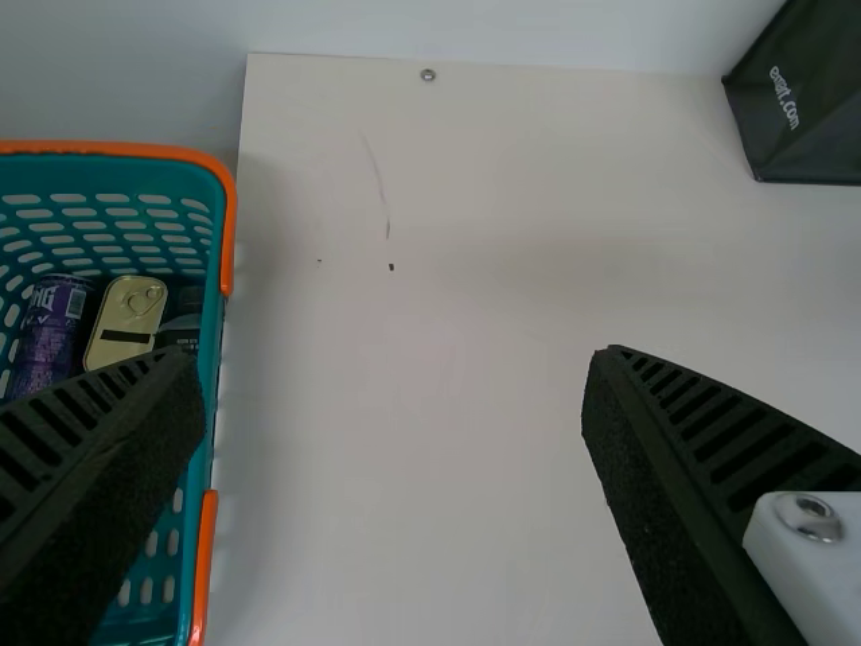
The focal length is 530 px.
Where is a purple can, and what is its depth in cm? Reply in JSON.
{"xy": [50, 335], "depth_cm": 46.1}
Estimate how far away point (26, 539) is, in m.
0.066
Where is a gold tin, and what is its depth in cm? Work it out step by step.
Location: (128, 325)
Edges: (97, 317), (155, 335)
Apparent size = √((155 − 97)² + (335 − 317)²) = 61 px
True size ≈ 5.7 cm
Distance from the camera = focal length × true size ÷ apparent size = 530 × 5.7 ÷ 61 = 49.5 cm
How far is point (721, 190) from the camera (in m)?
0.498
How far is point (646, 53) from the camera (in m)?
0.519
